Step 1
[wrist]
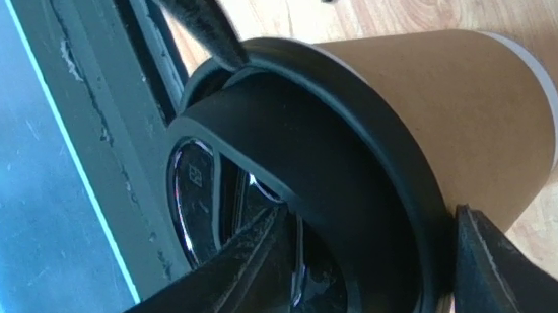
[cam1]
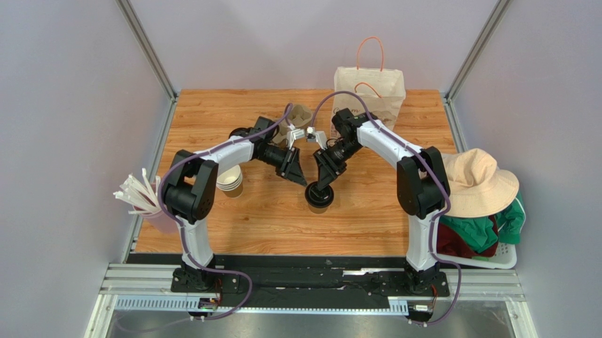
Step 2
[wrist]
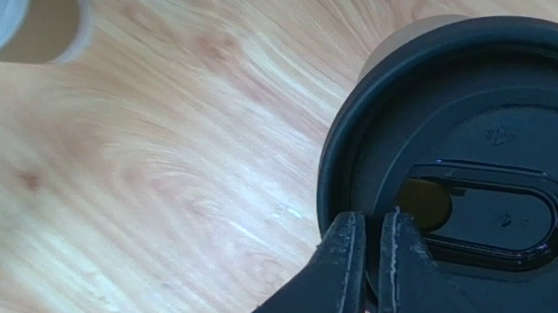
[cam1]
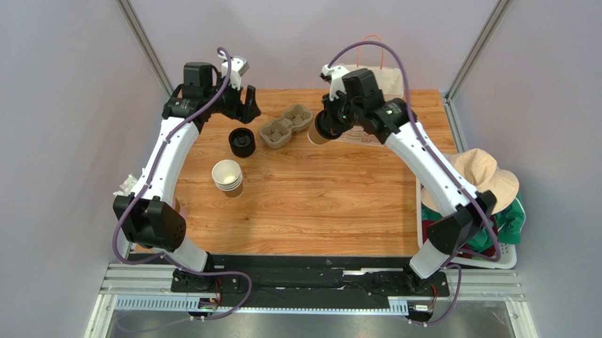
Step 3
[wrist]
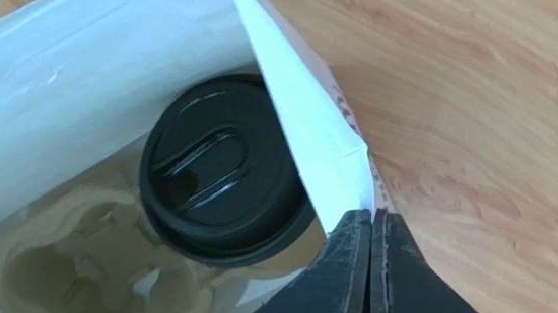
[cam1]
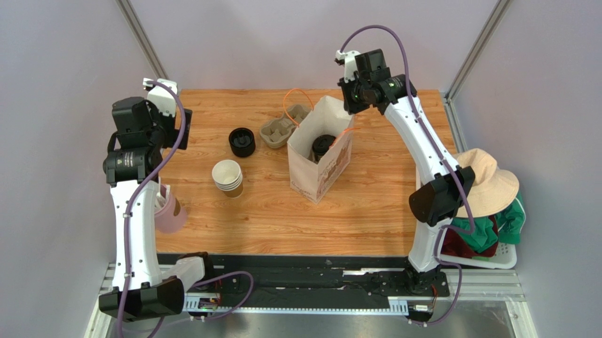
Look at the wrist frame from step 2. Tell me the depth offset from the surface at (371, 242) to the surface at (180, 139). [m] Just about 0.338 m.
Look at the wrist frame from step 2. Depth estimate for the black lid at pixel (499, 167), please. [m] Its depth is about 0.143 m.
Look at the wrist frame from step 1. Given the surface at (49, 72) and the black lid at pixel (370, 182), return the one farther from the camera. I think the surface at (49, 72).
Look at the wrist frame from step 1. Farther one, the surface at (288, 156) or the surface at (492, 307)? Probably the surface at (288, 156).
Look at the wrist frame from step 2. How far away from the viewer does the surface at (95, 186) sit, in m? The depth is 0.488 m.
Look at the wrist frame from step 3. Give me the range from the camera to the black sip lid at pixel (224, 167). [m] Depth: 0.294 m.
